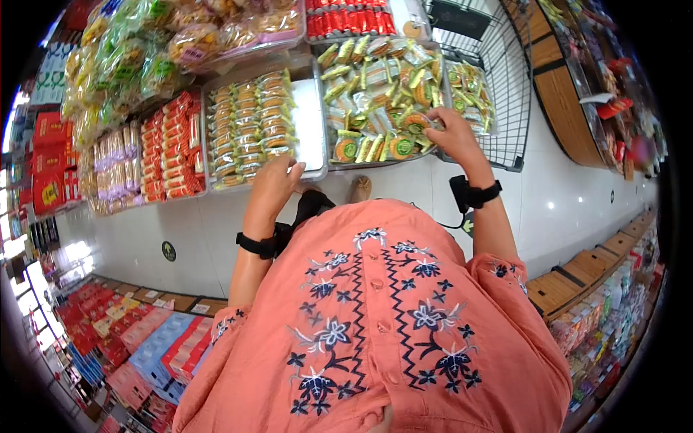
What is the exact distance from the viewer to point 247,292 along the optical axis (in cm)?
34.0

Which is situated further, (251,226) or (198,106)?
(198,106)

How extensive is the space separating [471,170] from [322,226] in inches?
10.15

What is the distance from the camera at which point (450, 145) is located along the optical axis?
32.8cm

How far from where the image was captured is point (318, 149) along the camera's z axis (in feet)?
1.709

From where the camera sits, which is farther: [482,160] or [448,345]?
[482,160]

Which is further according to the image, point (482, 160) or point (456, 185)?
point (456, 185)

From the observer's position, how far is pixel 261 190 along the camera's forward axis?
14.44 inches

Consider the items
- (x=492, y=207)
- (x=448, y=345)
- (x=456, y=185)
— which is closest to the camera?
(x=448, y=345)

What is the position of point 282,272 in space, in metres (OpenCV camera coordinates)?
(-0.062, 0.069, 0.258)

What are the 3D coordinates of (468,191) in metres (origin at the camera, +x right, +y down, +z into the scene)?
(0.240, -0.042, 0.343)

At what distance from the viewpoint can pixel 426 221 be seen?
35.9 cm

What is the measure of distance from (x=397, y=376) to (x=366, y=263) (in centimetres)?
13.1

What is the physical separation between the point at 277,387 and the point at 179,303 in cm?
185.1

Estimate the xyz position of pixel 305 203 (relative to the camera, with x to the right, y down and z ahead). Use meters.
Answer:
(-0.174, -0.067, 1.363)

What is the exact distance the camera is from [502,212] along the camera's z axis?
0.980ft

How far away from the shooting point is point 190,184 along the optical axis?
48.0cm

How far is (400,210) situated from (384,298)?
19.7 cm

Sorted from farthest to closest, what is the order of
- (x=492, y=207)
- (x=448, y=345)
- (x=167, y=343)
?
(x=167, y=343)
(x=492, y=207)
(x=448, y=345)

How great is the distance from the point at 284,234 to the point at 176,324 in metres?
1.441

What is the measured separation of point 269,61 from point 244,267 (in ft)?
1.593

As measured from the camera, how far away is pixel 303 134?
52.0 centimetres

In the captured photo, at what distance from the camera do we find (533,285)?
1.254 metres
